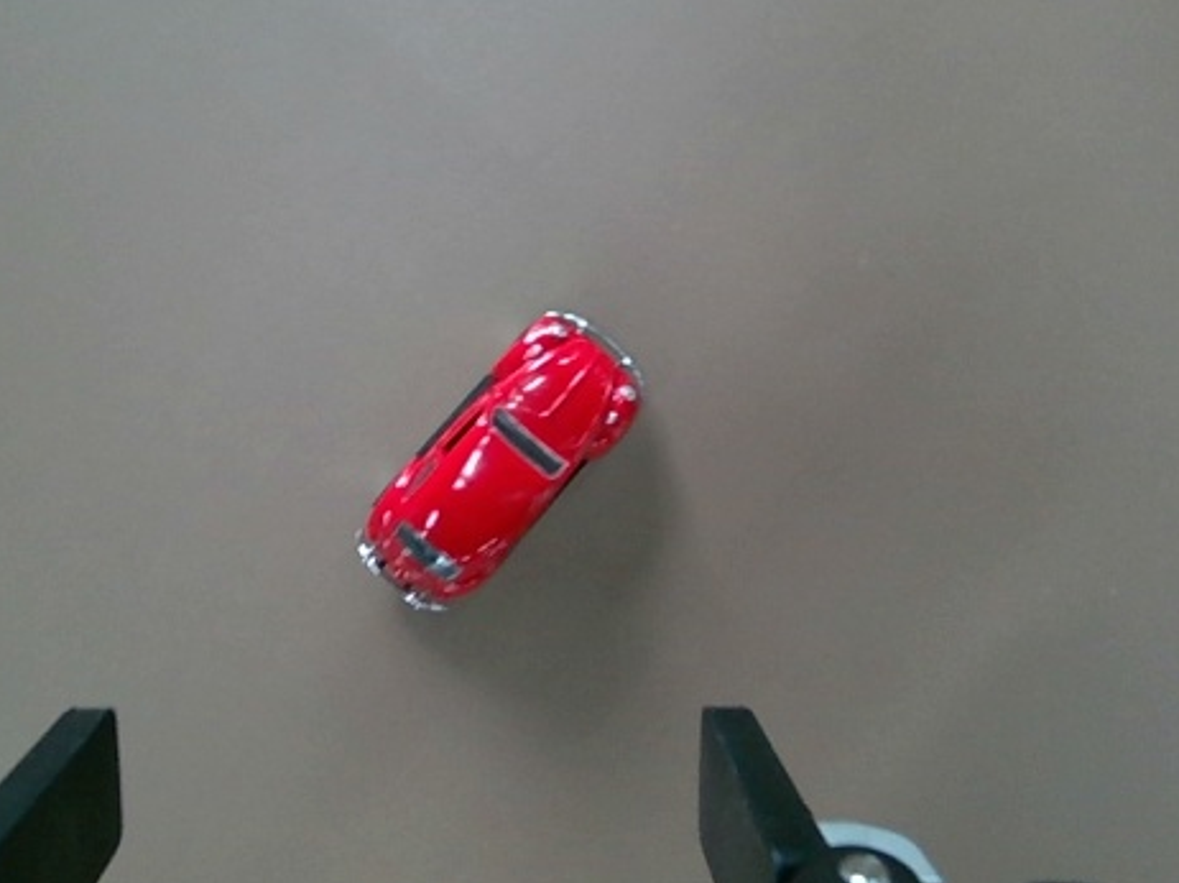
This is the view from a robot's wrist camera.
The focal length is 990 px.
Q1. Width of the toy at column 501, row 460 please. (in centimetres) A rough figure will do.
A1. 4 centimetres, roughly.

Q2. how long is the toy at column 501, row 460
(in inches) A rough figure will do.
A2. close to 4 inches

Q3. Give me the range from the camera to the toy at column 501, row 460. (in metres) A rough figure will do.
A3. Looks like 0.29 metres.

